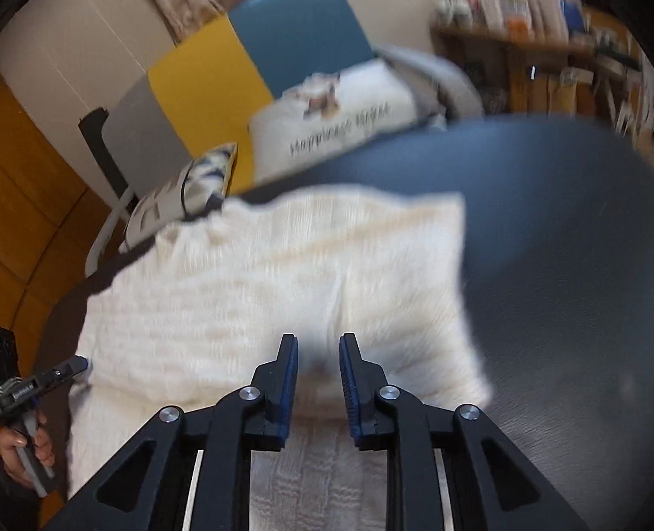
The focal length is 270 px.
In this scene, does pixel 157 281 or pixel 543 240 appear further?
pixel 157 281

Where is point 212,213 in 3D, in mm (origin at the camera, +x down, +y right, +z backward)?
(-68, -145, -315)

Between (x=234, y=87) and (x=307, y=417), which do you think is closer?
(x=307, y=417)

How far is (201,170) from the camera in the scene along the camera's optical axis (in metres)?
0.72

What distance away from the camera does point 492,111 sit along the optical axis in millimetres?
748

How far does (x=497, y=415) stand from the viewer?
0.10 m

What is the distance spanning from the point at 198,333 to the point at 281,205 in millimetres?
139

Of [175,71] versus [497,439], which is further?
[175,71]

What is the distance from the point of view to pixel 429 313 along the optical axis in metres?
0.13

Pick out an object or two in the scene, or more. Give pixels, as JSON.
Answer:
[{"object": "table", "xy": [558, 245]}]

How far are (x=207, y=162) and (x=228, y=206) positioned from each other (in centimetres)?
61.1

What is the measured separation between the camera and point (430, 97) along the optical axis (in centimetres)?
48.6

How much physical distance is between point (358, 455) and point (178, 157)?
1.08 m

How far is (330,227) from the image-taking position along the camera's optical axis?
21.2 cm

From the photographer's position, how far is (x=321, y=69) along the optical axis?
2.257 ft

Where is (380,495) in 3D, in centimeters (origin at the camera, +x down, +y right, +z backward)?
(11.5, 2.9, -9.5)

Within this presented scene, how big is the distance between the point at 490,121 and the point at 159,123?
40.67 inches

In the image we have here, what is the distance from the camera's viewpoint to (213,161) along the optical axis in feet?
2.48
